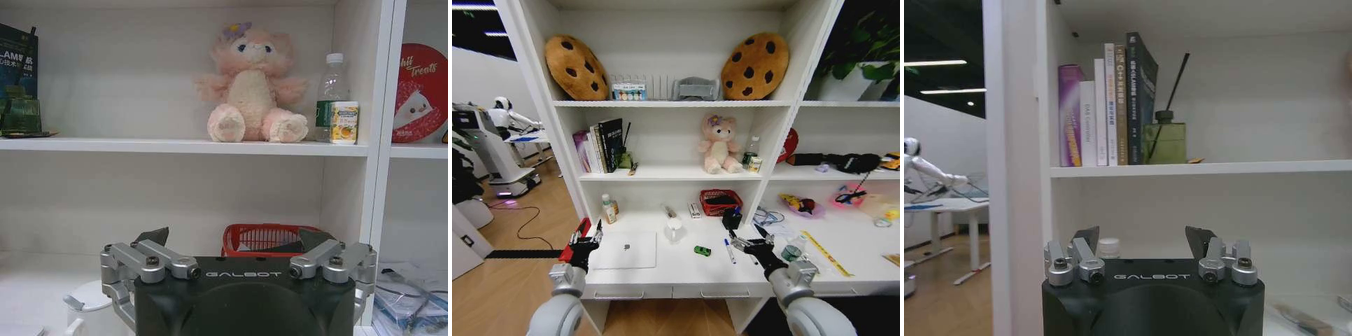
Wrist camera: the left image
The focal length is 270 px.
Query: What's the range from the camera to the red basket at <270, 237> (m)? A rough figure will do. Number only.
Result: 0.74
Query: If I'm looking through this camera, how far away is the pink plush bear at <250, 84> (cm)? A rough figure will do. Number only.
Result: 58
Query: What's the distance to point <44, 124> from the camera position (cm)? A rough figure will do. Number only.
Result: 74
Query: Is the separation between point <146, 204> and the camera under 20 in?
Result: No
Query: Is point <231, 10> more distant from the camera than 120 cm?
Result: No
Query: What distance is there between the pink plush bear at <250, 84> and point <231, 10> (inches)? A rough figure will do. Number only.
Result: 9
